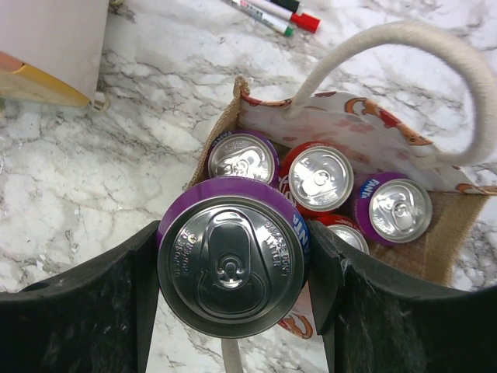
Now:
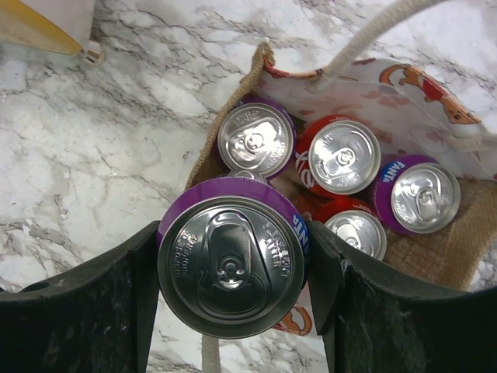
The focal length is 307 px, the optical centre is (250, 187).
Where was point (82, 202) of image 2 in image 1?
[91, 236]
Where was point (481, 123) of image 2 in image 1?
[432, 144]
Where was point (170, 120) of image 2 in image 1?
[169, 156]
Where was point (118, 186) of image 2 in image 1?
[124, 218]
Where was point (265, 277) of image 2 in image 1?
moved
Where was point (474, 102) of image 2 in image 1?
[444, 121]
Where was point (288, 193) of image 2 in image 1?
hidden
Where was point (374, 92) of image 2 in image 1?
[344, 120]
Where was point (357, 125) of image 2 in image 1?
[330, 149]
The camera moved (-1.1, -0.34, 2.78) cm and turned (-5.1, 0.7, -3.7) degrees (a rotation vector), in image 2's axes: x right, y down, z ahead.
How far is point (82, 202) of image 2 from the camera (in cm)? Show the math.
Match in image 1: (91, 236)
Lens distortion: small
Without the rotation = (91, 236) rotated by (5.1, -0.7, 3.7) degrees = (86, 198)
Shift in x = 86 − 82 = 4 px, too small to triangulate
Depth by eye ≈ 33.3 cm
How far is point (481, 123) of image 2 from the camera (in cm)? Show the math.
Match in image 1: (432, 144)
Lens distortion: small
Without the rotation = (432, 144) rotated by (5.1, -0.7, 3.7) degrees = (433, 128)
Shift in x = 433 − 481 = -48 px
Pixels from centre = 433 − 250 = 183 px
Depth = (focal length × move right − pixels from centre × move ahead) / shift = (307 × (-1.1) − 183 × 2.78) / (-48) = (-337.7 − 508.74) / (-48) = -846.44 / (-48) = 17.6 cm
